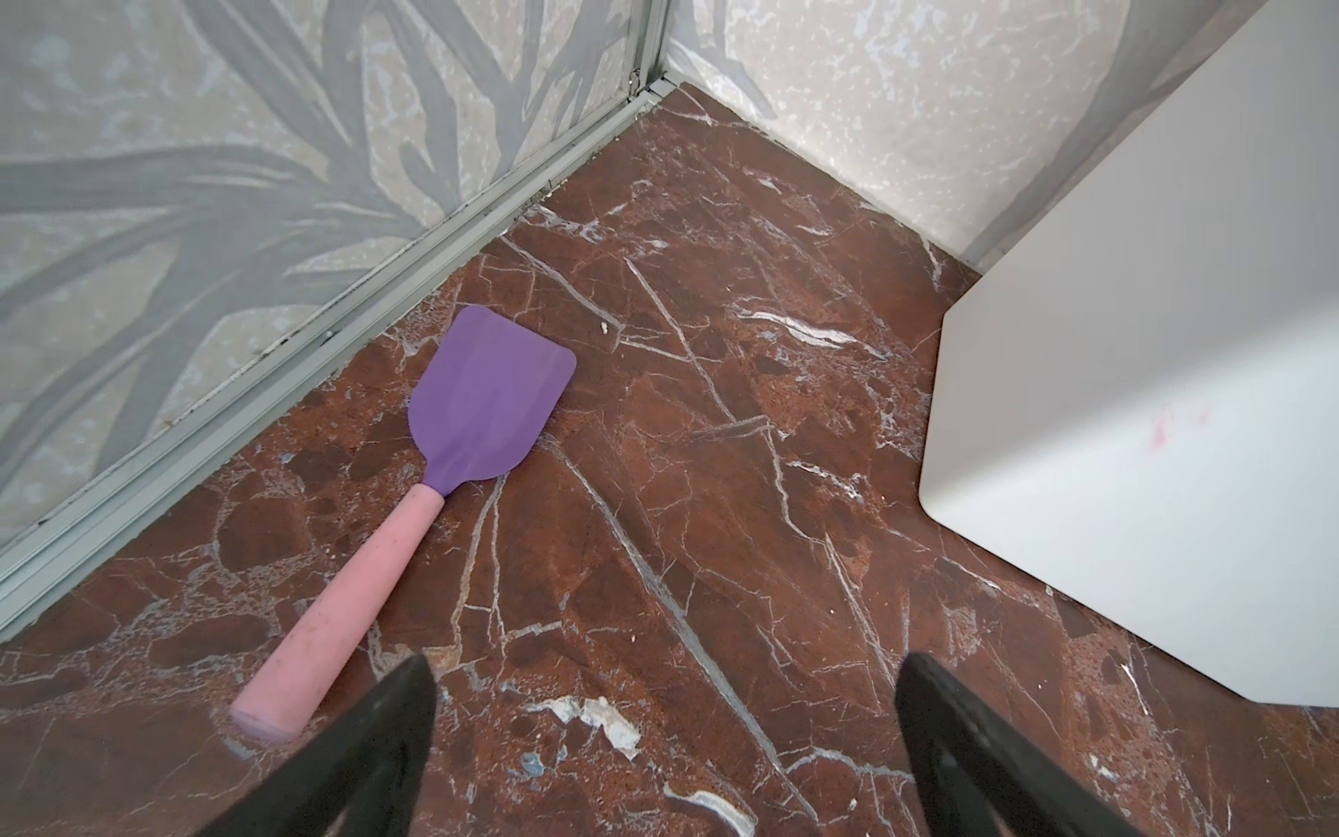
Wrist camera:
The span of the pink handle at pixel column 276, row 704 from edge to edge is 2.3 centimeters.
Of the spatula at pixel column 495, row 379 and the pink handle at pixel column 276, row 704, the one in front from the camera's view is the pink handle.
